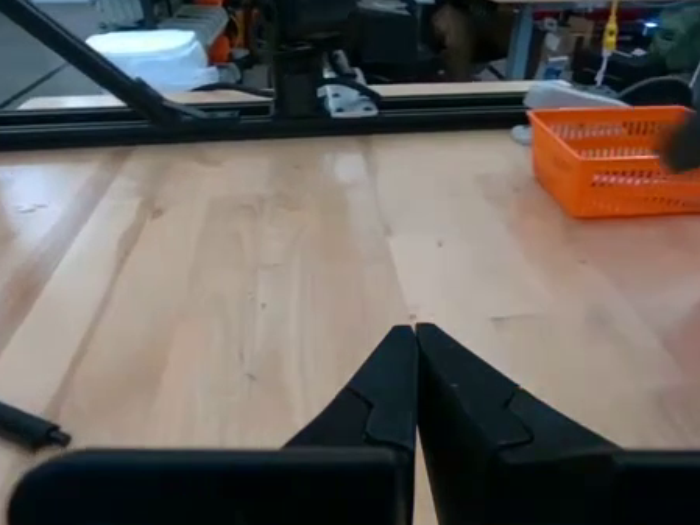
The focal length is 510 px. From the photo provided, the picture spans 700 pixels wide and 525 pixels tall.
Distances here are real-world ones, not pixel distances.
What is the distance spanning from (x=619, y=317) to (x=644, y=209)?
136 mm

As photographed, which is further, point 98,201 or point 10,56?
point 10,56

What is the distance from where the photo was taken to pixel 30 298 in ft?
1.07

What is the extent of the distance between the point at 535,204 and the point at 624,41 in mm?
3392

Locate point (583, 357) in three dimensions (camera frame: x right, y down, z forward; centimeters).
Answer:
(13.0, 5.3, 27.6)

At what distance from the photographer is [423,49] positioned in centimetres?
263.9

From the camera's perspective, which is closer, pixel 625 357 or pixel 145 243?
pixel 625 357

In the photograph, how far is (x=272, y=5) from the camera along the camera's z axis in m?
0.47

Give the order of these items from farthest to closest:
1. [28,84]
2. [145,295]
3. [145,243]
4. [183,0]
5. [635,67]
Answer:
[28,84]
[635,67]
[183,0]
[145,243]
[145,295]

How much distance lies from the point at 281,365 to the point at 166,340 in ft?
0.23

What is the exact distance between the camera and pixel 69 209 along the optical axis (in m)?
0.42

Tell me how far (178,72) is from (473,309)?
2.04 m

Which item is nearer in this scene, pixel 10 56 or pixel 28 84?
pixel 28 84

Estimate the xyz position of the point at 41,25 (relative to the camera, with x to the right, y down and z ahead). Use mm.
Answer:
(-284, -218, 466)

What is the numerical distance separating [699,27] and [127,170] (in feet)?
11.56

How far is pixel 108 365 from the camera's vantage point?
0.28m

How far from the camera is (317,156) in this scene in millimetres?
503

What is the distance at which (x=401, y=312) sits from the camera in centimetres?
31.0

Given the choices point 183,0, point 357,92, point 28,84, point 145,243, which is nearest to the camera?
point 145,243

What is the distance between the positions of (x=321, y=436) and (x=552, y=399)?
0.23 meters

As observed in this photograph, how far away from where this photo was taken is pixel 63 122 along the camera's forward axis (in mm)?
561

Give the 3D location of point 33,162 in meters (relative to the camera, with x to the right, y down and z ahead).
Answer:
(-0.314, -0.099, 0.505)

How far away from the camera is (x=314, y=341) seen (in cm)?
29.0
